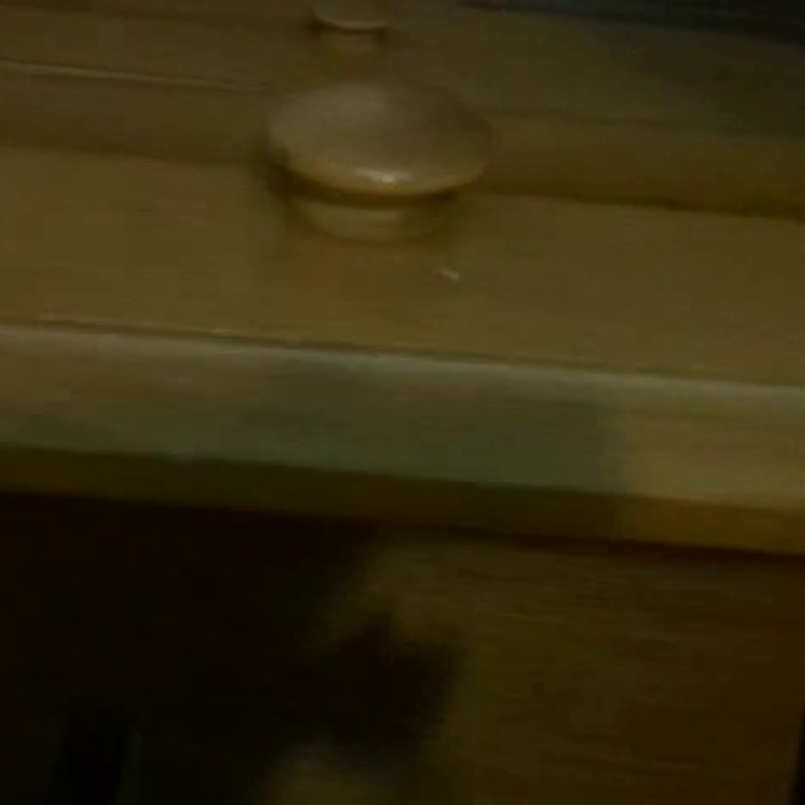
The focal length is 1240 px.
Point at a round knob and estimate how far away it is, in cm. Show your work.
Pixel: (378, 143)
Edges: (277, 159), (487, 159)
Apparent span = 487 − 277 = 210 px
Actual span ≈ 4.1 cm
Distance from the camera = focal length × actual span / apparent span = 1240 × 4.1 / 210 = 24.2 cm
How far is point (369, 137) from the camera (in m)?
0.243
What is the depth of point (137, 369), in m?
0.216
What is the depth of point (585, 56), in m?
0.664
